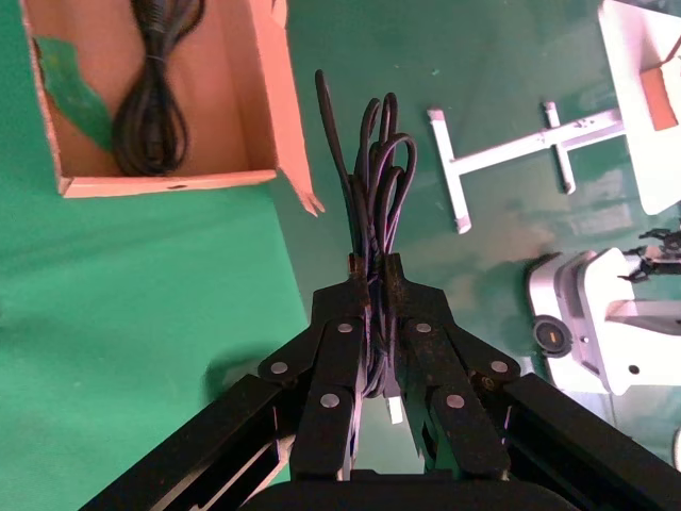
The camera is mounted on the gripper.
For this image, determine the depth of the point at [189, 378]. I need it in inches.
16.4 inches or so.
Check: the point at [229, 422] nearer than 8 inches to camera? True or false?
True.
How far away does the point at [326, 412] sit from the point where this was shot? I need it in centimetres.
Estimated at 8.8 centimetres.
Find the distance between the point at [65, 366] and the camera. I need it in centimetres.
Looks like 36.0 centimetres.
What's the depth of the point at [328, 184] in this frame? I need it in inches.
Somewhere near 21.1 inches.
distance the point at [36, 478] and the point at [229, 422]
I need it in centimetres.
Approximately 35.1 centimetres.
